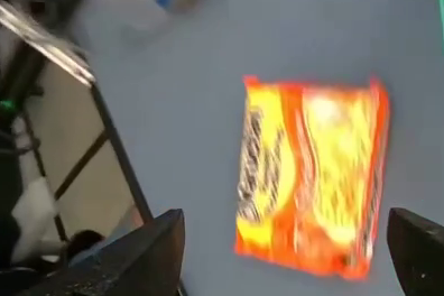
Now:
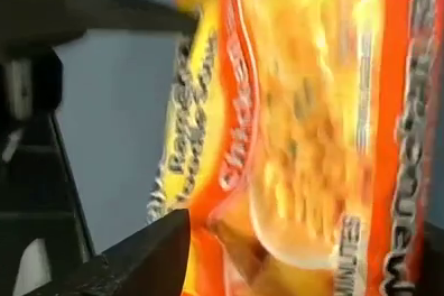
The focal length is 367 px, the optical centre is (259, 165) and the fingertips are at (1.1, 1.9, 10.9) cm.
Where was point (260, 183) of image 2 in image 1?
[320, 209]
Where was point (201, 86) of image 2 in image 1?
[276, 155]
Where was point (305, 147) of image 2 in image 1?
[342, 199]
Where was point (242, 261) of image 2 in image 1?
[307, 234]
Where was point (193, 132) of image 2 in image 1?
[271, 176]
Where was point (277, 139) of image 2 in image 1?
[329, 194]
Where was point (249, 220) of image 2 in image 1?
[316, 221]
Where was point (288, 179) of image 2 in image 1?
[335, 211]
